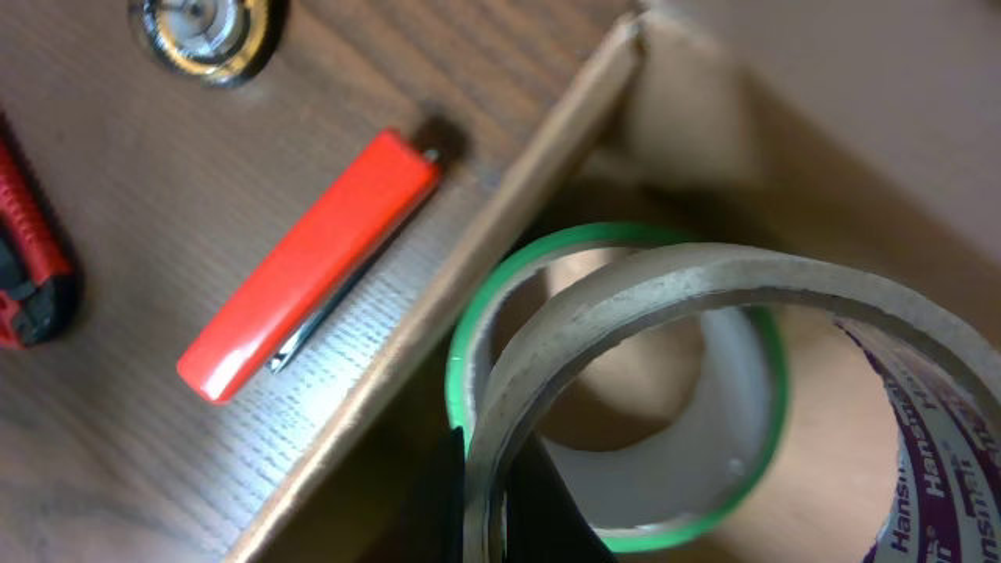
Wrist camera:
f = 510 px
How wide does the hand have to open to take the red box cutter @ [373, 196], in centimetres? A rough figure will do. 2 cm
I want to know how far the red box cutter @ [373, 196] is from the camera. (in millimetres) 152 mm
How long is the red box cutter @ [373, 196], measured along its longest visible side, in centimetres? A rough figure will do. 10 cm
